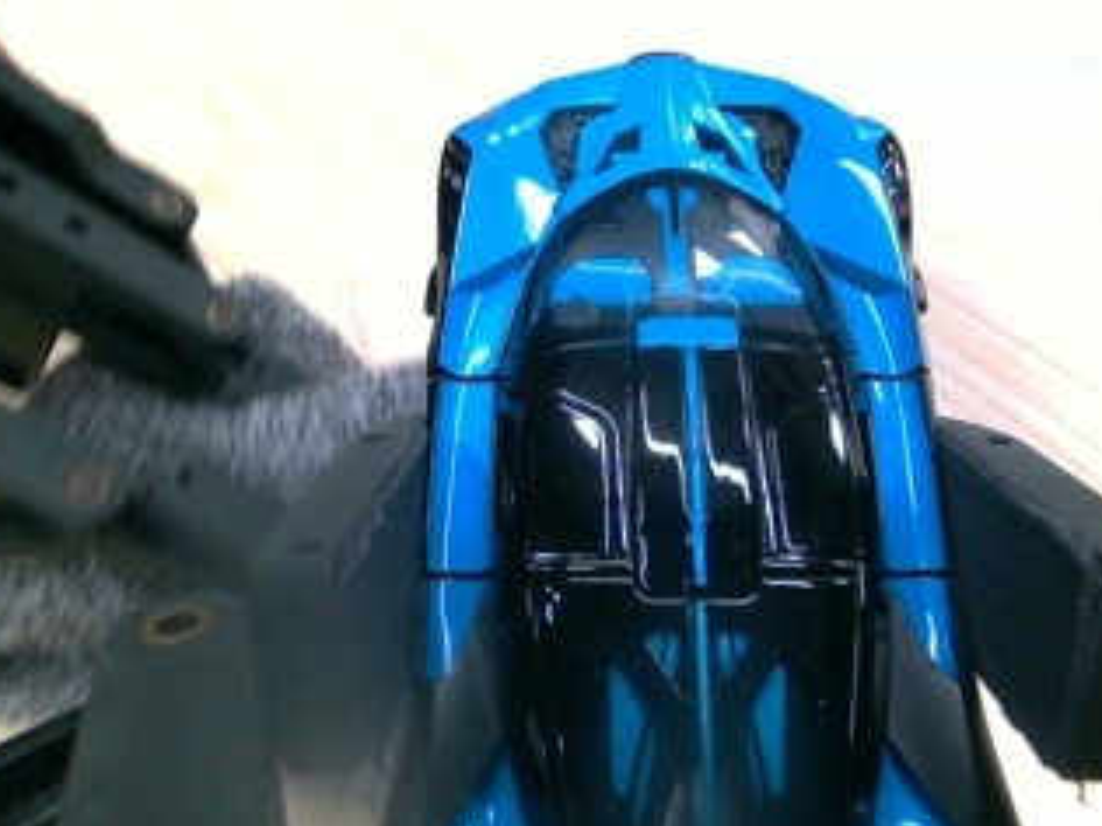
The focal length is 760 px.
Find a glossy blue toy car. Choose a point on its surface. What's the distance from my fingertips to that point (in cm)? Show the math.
Where the fingertips would meet: at (667, 463), depth ≈ 11.2 cm
Glossy blue toy car: at (694, 600), depth ≈ 7.8 cm
Ahead = object depth − fingertip depth = 7.8 − 11.2 = -3.4 cm
Right of the fingertips ≈ 0.0 cm
Down from the fingertips ≈ 1.2 cm
Total distance = √(ahead² + right² + down²) = √((-3.4)² + 0.0² + 1.2²) = 3.6 cm
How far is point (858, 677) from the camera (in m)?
0.08
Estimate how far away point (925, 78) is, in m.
0.23
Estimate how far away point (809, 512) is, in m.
0.08
